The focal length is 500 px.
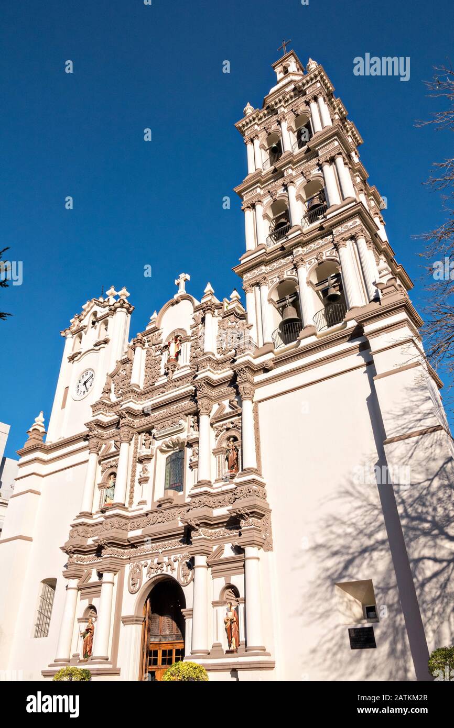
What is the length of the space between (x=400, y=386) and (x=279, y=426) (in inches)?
184

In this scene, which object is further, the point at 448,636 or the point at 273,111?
the point at 273,111

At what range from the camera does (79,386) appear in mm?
26578

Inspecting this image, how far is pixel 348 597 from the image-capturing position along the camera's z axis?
44.4 ft

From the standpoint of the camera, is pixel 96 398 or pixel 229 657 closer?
pixel 229 657

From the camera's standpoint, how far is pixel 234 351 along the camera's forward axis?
20.1 m

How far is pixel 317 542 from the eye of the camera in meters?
14.4

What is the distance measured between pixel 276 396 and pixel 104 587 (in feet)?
30.2

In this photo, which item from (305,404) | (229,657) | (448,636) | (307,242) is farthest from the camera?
(307,242)

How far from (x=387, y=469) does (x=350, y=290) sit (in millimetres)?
7057

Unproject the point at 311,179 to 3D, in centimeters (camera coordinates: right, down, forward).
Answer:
(388, -845, 2288)

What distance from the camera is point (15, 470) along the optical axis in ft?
137

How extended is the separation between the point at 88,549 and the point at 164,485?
3.80m

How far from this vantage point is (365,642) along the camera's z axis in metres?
12.3

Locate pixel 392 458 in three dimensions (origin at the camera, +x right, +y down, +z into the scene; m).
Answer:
(4.41, 2.51, 13.29)

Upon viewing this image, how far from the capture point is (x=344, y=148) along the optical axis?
22609 mm

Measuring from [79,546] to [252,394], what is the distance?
29.7 feet

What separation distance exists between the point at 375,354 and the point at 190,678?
1016cm

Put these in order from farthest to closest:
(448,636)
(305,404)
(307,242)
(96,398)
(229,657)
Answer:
(96,398) → (307,242) → (305,404) → (229,657) → (448,636)

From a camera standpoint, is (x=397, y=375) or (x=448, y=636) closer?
(x=448, y=636)

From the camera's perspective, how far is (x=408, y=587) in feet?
39.5

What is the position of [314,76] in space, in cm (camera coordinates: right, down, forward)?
(453, -1496, 2591)

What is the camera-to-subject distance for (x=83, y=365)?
27.4 metres
